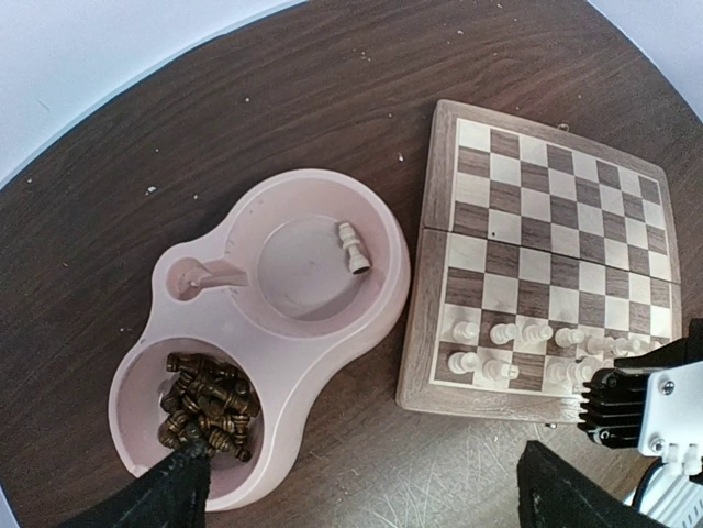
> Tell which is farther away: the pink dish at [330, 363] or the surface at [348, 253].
surface at [348, 253]
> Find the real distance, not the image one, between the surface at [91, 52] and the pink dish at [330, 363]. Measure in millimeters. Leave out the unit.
452
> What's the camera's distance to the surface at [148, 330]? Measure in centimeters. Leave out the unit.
24.3
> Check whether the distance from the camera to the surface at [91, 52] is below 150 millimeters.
No.
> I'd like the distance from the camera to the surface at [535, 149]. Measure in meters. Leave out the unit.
0.321
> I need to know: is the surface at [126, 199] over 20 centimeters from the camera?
Yes.
